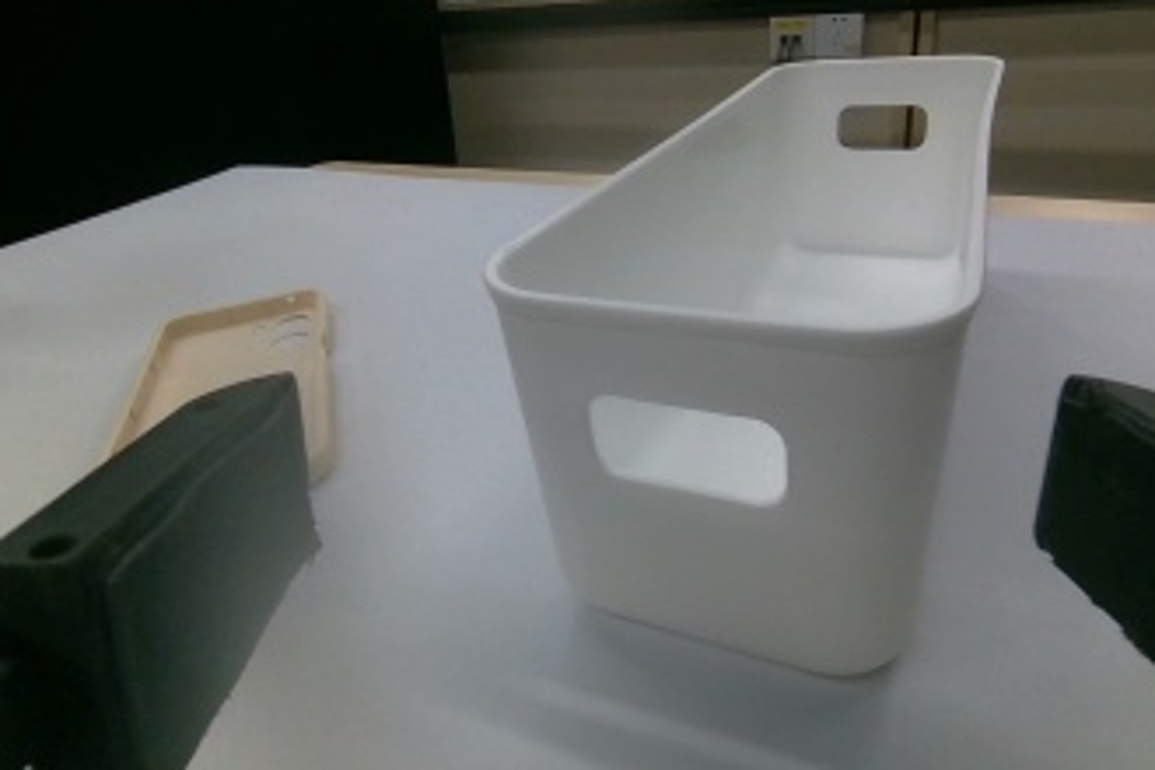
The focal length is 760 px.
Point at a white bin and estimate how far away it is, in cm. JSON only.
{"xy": [670, 376], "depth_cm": 14.4}
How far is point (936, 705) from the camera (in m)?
0.171
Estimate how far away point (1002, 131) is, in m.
1.378
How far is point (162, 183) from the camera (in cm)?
149.3
